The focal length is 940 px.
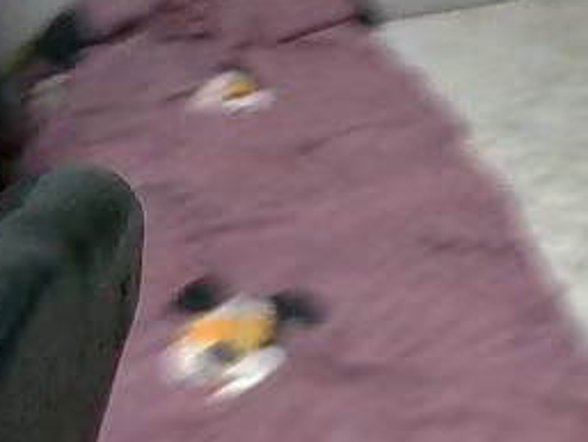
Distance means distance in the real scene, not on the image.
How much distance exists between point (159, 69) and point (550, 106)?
1.537 feet

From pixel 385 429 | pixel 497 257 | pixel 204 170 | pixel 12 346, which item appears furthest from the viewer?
pixel 204 170

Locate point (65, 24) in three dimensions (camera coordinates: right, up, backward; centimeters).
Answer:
(-30.1, 26.2, -124.7)

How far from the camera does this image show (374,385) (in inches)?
24.88

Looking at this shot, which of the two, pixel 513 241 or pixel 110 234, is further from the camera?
pixel 513 241

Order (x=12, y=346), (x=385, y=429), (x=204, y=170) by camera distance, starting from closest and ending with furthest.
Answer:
1. (x=12, y=346)
2. (x=385, y=429)
3. (x=204, y=170)

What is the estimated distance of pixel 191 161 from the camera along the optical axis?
0.945 m

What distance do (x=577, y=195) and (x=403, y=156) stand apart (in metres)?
0.172

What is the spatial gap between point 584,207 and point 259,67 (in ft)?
1.497

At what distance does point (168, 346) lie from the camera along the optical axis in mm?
713

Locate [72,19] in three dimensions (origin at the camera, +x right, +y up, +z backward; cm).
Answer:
(-29.3, 26.8, -124.6)

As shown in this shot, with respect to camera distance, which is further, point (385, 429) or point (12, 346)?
point (385, 429)

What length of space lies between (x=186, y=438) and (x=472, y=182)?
0.378 meters

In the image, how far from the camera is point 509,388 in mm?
604

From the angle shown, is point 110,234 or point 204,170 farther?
point 204,170

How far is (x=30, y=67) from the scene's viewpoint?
4.102 feet

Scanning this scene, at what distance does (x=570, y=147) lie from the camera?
0.943 m

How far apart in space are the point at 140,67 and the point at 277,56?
16.8cm

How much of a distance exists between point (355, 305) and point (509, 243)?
0.155 m

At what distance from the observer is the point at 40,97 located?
1.214m

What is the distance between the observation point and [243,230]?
83.9 cm

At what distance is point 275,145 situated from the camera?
0.956 meters

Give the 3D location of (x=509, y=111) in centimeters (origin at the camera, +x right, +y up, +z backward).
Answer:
(24.4, 12.5, -103.5)
